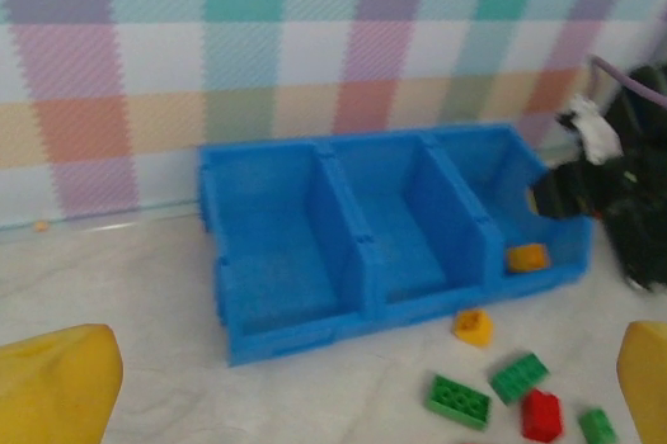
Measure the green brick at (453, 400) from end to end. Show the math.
Physical size ≈ 6.4 cm
Endpoints: (431, 391), (488, 415)
Apparent size = √((488 - 431)² + (415 - 391)²) = 62 px
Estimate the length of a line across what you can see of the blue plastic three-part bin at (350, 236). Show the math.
Physical size ≈ 24.9 cm
Endpoints: (382, 133), (412, 322)
Apparent size = √((412 - 382)² + (322 - 133)²) = 191 px
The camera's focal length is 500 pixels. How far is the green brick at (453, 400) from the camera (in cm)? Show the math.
Distance = focal length × physical size / apparent size = 500 × 6.4 / 62 = 51.6 cm
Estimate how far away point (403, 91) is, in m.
0.717
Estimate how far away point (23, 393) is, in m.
0.068
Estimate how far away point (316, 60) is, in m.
0.624
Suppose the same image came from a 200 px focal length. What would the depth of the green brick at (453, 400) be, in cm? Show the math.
Distance = focal length × physical size / apparent size = 200 × 6.4 / 62 = 20.6 cm
